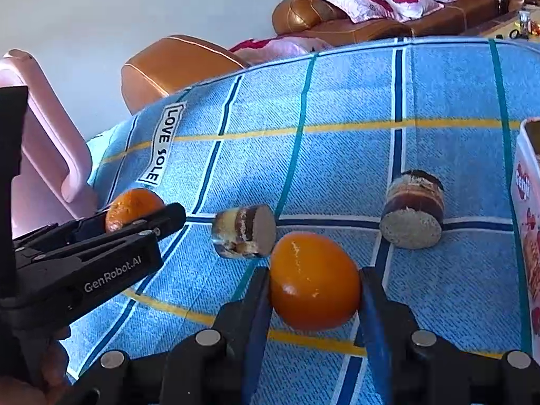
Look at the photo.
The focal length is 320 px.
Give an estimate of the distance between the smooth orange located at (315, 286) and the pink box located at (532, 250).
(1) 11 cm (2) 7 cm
(1)
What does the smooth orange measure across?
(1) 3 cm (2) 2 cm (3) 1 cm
(1)
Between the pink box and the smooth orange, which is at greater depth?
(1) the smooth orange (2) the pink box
(2)
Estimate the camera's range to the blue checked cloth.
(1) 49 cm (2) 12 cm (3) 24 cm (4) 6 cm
(3)
